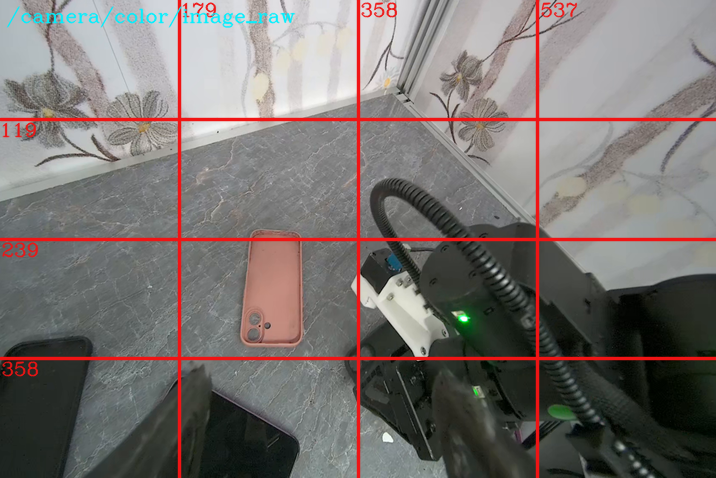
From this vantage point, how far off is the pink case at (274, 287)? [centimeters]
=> I'd say 37.9 centimeters.
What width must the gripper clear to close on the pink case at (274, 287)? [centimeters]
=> Probably around 7.6 centimeters.
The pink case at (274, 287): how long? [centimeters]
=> About 15.0 centimeters.
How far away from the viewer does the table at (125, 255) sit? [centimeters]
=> 36.9 centimeters, roughly.
